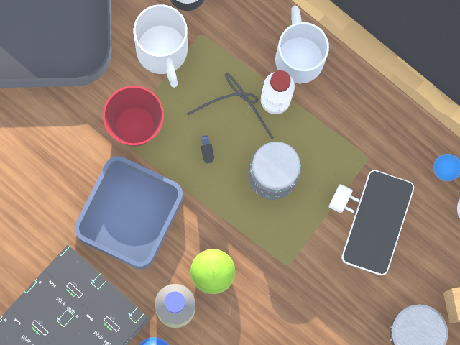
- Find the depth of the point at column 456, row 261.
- 2.12 metres
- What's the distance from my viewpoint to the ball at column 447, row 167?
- 2.10 metres
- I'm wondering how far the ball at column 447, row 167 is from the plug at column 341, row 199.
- 0.17 metres
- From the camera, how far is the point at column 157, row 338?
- 2.05 metres
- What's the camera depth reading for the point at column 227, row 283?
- 2.06 metres
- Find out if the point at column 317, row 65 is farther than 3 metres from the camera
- no
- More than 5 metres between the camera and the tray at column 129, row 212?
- no
